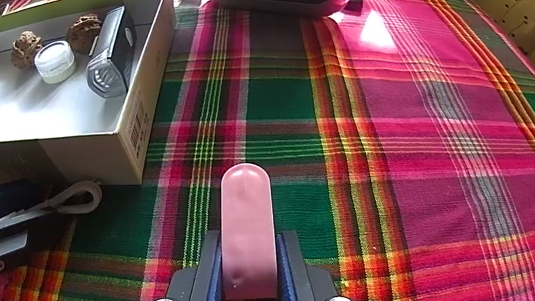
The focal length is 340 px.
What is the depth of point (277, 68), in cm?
20.0
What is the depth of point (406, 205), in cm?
13.7
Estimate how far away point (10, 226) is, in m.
0.10
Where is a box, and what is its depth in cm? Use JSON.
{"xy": [139, 112], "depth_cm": 15.0}
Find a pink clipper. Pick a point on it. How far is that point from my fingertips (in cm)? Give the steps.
Where the fingertips would meet: pixel (249, 249), depth ~ 12.9 cm
Pink clipper: pixel (247, 228), depth ~ 10.9 cm
Ahead = object depth - fingertip depth = 10.9 - 12.9 = -2.0 cm
Right of the fingertips ~ -0.1 cm
Down from the fingertips ~ -1.3 cm
Distance = sqrt(ahead**2 + right**2 + down**2) = sqrt((-2.0)**2 + (-0.1)**2 + (-1.3)**2) = 2.4 cm
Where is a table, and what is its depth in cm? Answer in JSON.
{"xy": [415, 145], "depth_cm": 15.9}
